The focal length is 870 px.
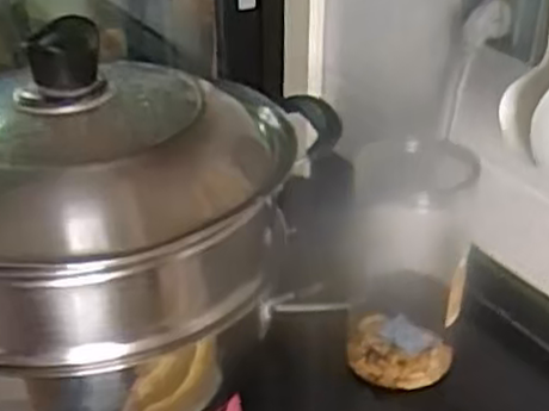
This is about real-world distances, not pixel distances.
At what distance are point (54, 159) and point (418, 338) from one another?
1.313ft

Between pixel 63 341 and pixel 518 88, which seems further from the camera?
pixel 518 88

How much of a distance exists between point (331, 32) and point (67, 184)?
0.582 metres

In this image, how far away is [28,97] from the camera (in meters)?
0.523

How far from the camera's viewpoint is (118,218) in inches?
19.97

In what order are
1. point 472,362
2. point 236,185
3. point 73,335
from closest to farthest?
point 73,335
point 236,185
point 472,362

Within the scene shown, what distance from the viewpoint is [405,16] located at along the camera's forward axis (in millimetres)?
937

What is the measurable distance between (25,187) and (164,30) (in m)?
1.009

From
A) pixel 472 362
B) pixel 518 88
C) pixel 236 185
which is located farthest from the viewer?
pixel 472 362

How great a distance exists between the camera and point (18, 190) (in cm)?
47.8

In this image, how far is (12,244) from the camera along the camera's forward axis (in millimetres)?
451

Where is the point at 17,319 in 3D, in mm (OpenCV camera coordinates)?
(-138, 62, 471)

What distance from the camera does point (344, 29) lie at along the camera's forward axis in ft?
3.275

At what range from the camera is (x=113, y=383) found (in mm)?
498

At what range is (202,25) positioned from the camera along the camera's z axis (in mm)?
1427

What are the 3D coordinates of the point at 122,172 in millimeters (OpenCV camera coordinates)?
(-85, -18, 500)

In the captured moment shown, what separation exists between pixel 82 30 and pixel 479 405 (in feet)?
1.660

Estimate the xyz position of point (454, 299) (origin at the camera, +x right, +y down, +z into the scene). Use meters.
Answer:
(0.152, 0.080, 0.733)

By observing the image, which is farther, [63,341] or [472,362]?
[472,362]

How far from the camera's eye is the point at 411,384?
74.8 centimetres

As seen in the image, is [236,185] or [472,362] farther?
[472,362]

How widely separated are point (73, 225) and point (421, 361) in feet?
1.272

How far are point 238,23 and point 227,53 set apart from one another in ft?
0.187
